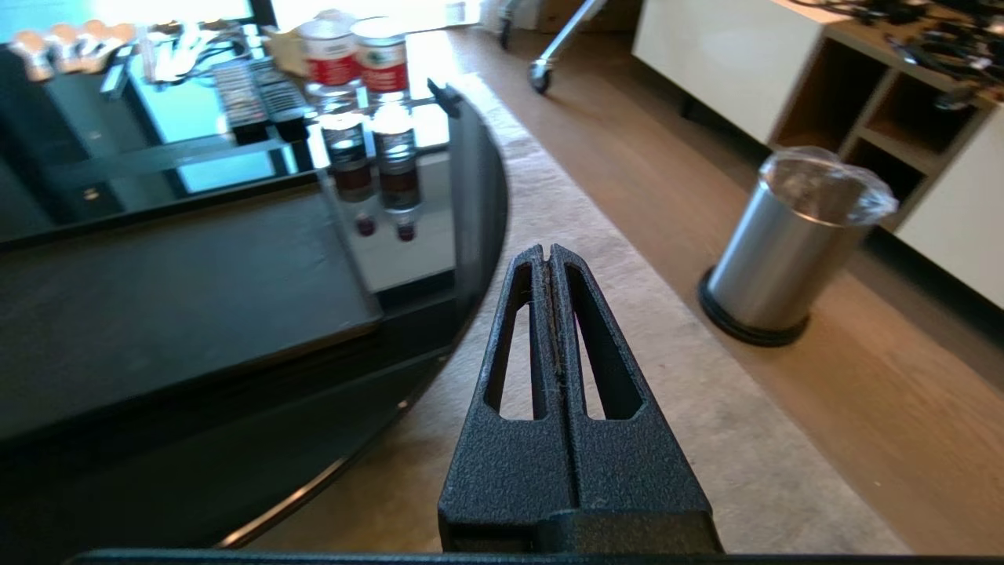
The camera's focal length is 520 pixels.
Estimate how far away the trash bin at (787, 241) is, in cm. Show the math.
True span ≈ 36.9 cm
Opposite edges: (721, 329), (846, 164)
Span in pixels = √((846 - 721)² + (329 - 164)²) = 207 px
Depth = focal length × true span / span in pixels = 520 × 36.9 / 207 = 92.7 cm
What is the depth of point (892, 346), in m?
1.030
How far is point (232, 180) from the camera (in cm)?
60.2
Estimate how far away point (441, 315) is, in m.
0.473
